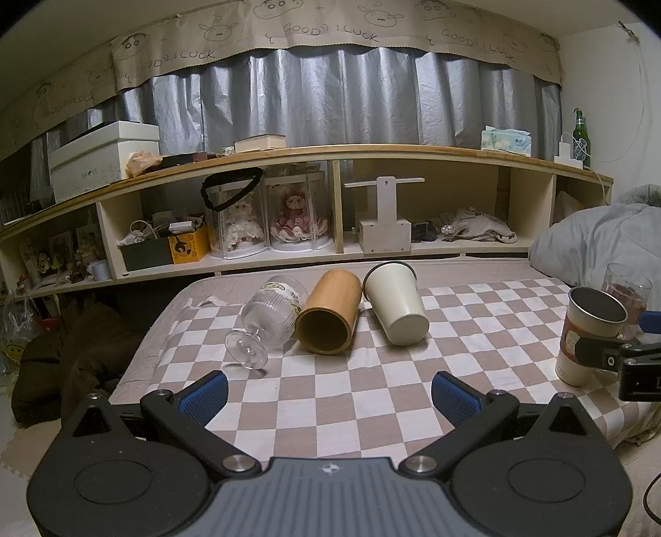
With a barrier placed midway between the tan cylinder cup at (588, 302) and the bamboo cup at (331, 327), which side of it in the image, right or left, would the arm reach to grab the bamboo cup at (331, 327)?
Left
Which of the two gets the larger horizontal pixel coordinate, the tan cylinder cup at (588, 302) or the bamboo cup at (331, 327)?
The tan cylinder cup
